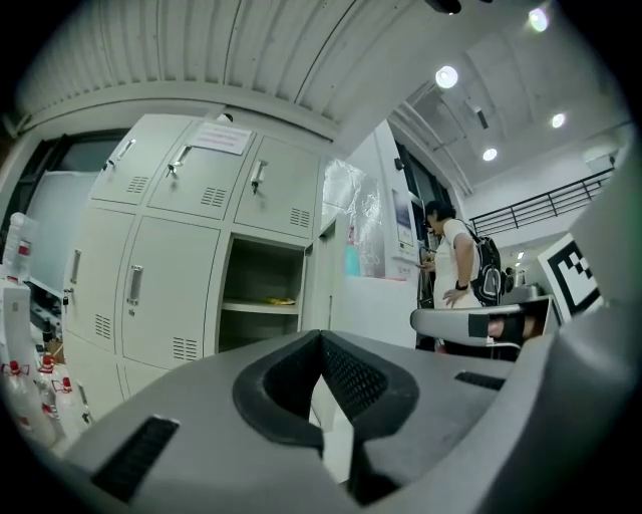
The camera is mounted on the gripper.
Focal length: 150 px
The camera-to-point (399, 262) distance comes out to 147.7 centimetres.
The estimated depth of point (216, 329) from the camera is 33.7 centimetres.
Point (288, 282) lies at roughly 85.5 centimetres from the camera.
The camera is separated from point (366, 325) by 48.1 centimetres.
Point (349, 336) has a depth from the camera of 9.6 centimetres.
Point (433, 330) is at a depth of 11.4 centimetres.
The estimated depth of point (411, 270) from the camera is 155.9 centimetres.
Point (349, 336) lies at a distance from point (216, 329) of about 41.2 centimetres.
